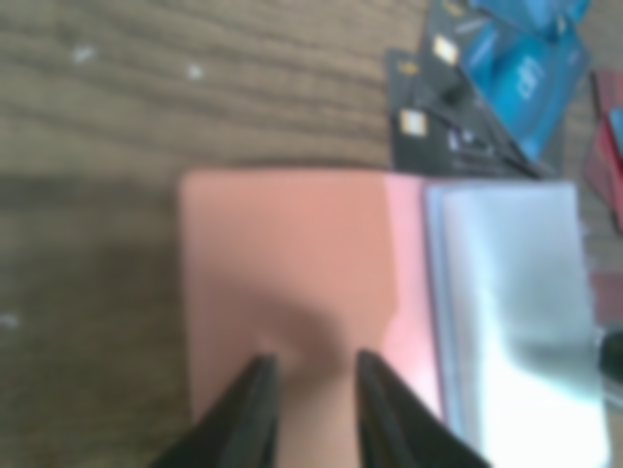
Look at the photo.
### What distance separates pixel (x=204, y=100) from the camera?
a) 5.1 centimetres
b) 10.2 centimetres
b

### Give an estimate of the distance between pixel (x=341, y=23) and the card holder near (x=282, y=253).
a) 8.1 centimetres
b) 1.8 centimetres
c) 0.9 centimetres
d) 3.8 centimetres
a

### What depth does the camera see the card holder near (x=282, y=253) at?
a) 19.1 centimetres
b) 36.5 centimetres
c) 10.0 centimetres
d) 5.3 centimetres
c

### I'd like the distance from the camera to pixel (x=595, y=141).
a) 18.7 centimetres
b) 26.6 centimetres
a

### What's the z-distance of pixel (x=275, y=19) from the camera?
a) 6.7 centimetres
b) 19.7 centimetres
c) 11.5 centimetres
c

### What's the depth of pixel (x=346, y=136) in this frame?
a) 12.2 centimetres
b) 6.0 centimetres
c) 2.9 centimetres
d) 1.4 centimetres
a

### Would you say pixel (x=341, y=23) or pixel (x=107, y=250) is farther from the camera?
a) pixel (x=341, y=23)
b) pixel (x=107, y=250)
a

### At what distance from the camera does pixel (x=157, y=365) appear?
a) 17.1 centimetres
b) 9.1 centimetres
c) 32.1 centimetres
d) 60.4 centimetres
b

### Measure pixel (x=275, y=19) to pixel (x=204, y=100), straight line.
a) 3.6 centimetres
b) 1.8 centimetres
a

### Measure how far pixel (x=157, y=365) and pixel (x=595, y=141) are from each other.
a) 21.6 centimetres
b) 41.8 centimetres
a

